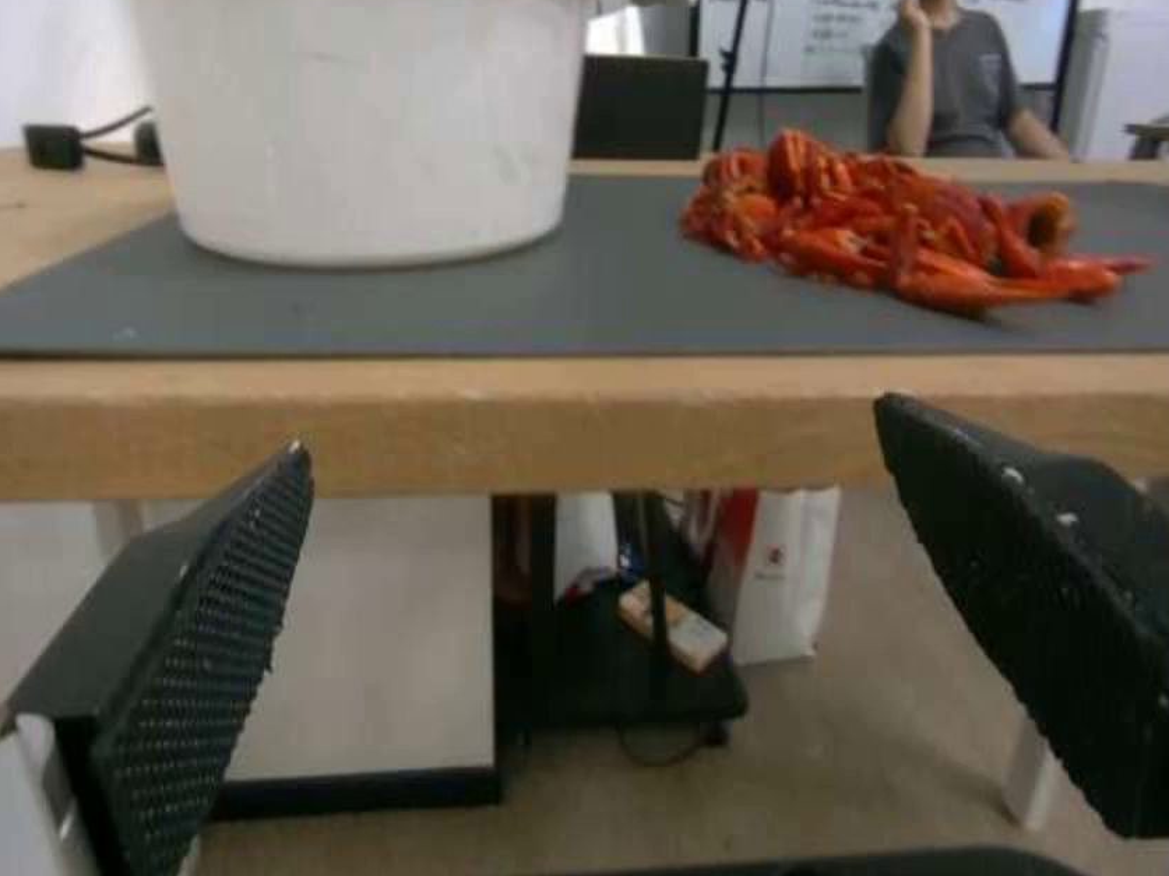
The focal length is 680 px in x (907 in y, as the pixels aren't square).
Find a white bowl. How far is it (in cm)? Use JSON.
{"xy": [366, 91], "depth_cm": 23.8}
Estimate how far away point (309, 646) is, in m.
0.973
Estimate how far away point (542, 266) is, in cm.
27.4
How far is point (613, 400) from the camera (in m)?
0.177
